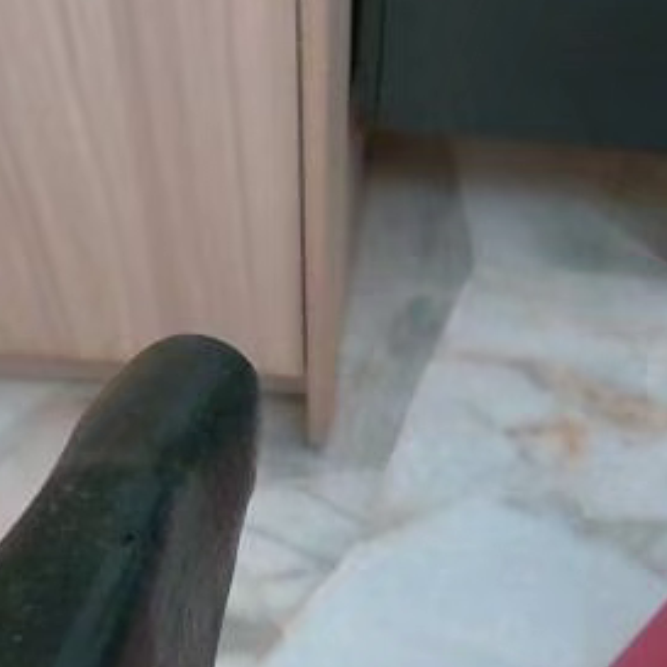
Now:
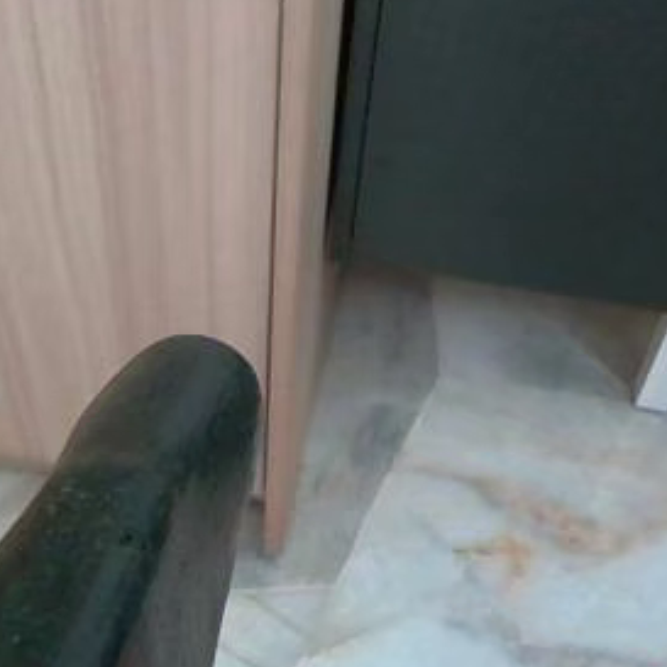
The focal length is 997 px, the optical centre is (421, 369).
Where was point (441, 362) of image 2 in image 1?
[475, 253]
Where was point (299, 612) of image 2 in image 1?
[350, 499]
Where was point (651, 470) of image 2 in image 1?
out of view
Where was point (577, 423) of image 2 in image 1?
[622, 303]
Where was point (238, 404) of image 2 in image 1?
on the gripper
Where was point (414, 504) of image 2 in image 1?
[460, 390]
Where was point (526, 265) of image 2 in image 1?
[563, 117]
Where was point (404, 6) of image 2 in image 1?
out of view
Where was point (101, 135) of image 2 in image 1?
out of view
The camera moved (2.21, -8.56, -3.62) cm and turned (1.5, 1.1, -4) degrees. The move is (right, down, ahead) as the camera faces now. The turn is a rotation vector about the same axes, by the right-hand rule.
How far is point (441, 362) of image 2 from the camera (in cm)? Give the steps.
In image 1: (475, 253)
Lens distortion: small
Without the rotation = (475, 253) rotated by (-1.5, -1.1, 4) degrees = (463, 283)
Disparity in y = 283 - 362 = -79 px
Pixels from centre = 283 - 369 = -86 px
Depth = (focal length × move down - pixels from centre × move ahead) / disparity = (997 × (-8.56) - (-86) × (-3.62)) / (-79) = (-8534.32 - 311.32) / (-79) = -8845.64 / (-79) = 112.0 cm
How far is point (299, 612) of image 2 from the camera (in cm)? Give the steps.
In image 1: (350, 499)
Lens distortion: small
Without the rotation = (350, 499) rotated by (-1.5, -1.1, 4) degrees = (321, 520)
Disparity in y = 520 - 612 = -92 px
Pixels from centre = 520 - 369 = 151 px
Depth = (focal length × move down - pixels from centre × move ahead) / disparity = (997 × (-8.56) - 151 × (-3.62)) / (-92) = (-8534.32 - (-546.62)) / (-92) = -7987.7 / (-92) = 86.8 cm
